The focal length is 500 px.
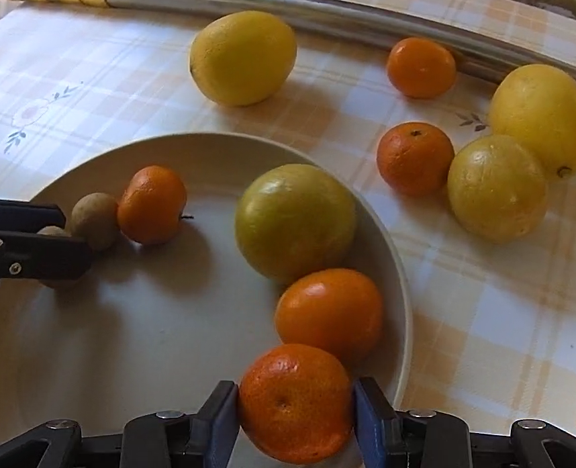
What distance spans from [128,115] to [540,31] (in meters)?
0.31

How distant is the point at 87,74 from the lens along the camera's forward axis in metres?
0.34

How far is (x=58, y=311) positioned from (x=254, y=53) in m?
0.17

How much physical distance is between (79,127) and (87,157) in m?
0.03

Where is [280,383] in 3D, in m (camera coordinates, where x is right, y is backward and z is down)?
(-0.002, -0.128, 0.039)

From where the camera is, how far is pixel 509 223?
0.19 metres

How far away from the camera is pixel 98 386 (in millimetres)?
194

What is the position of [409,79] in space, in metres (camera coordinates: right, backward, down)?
(0.068, -0.269, -0.088)

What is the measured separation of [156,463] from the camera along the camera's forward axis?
7.5cm

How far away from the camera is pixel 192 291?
0.707ft

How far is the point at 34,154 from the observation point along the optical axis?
29.5cm

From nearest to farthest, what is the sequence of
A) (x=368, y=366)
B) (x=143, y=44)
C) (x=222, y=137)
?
(x=368, y=366) → (x=222, y=137) → (x=143, y=44)

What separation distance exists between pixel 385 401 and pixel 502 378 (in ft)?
0.31

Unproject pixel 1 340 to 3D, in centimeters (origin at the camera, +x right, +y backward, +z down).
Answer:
(-13.5, -20.4, 4.7)

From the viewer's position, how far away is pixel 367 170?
0.831 feet

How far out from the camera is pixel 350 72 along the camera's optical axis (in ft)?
0.99

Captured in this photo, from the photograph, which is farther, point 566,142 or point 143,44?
point 143,44

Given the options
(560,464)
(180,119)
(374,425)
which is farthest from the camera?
(180,119)

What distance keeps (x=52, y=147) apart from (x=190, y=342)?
17.8 cm

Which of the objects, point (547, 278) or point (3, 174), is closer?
point (547, 278)

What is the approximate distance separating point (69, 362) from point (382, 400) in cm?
14.9

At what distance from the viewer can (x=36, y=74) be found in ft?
1.16
